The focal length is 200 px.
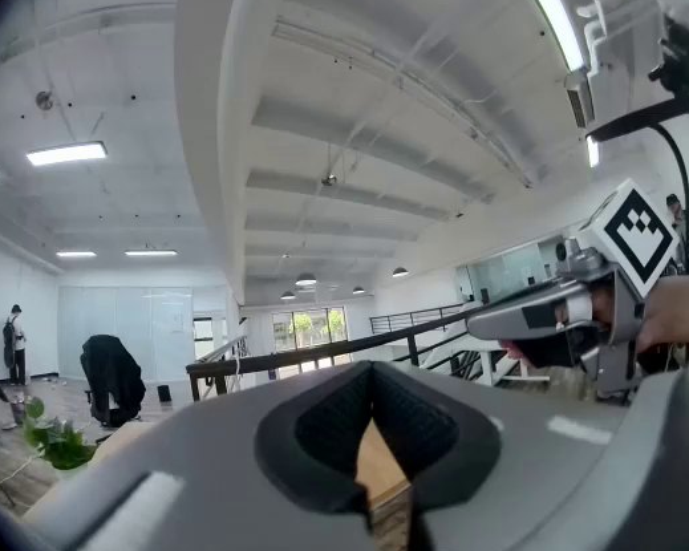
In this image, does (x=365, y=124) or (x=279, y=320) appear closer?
(x=365, y=124)

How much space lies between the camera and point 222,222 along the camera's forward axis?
1.643 metres

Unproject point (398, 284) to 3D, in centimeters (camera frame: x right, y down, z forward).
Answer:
(182.6, 32.4, 656.1)

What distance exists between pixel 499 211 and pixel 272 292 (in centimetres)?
720.7

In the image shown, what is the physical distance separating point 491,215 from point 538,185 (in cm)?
141.2

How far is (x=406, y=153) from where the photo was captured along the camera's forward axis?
277.4 cm

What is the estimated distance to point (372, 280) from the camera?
7.076 meters

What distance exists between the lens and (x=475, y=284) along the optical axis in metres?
5.893

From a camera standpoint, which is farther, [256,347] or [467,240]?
[256,347]

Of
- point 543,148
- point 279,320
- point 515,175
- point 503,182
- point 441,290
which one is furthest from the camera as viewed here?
point 279,320

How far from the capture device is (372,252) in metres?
6.414

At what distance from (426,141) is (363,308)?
5374 mm

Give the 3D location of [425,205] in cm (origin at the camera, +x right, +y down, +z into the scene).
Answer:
(198.9, -176.9, 454.0)

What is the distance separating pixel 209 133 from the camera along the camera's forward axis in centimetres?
79.7

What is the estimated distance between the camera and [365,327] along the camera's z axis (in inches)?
259.45

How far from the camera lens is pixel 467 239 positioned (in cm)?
479.1

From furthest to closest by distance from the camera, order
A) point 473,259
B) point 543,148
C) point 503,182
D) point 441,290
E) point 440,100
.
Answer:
point 441,290, point 473,259, point 503,182, point 543,148, point 440,100

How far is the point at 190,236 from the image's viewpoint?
4154 millimetres

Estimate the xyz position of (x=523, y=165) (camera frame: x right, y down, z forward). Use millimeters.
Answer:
(3243, -2060, 2509)

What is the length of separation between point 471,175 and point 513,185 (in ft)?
4.830

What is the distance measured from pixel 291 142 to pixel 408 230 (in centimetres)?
437.7

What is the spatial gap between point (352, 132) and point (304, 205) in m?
2.107

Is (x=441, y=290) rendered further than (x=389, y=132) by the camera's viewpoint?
Yes
